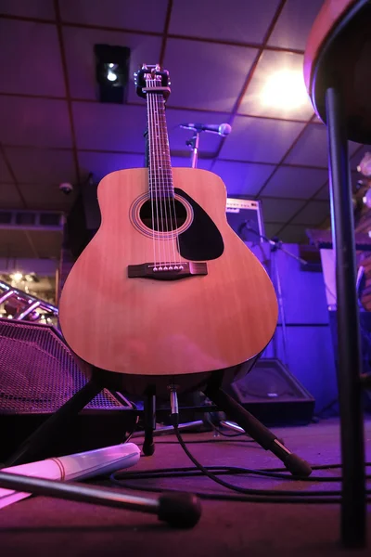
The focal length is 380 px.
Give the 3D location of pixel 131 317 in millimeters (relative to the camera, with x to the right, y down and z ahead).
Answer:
(-102, 72, 706)

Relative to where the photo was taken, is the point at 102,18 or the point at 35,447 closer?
the point at 35,447

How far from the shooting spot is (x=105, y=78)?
2.62m

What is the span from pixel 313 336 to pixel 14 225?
348 cm

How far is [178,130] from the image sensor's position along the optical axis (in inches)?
126

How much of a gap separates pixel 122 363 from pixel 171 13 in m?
2.41

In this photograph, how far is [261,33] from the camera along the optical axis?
2.45 meters

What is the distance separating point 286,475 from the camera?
732 millimetres

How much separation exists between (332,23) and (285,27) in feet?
7.78

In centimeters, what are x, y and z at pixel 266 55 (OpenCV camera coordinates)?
(56, -154, 260)

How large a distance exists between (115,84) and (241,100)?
983mm

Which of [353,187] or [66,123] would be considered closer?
[66,123]

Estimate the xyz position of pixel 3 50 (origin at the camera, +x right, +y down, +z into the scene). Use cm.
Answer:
(-119, -149, 246)

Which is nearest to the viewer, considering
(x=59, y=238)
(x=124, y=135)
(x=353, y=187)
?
(x=124, y=135)

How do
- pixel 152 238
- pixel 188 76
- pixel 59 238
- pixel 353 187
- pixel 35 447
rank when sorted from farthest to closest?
pixel 59 238
pixel 353 187
pixel 188 76
pixel 152 238
pixel 35 447

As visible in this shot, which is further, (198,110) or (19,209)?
(19,209)

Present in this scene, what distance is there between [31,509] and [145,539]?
0.78ft

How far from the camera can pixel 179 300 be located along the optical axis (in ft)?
2.42

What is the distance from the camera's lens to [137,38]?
2.46 m

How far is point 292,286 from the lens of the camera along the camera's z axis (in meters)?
3.28

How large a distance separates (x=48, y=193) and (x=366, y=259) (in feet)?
10.8

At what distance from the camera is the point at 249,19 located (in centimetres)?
234

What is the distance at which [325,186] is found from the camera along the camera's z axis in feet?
13.3
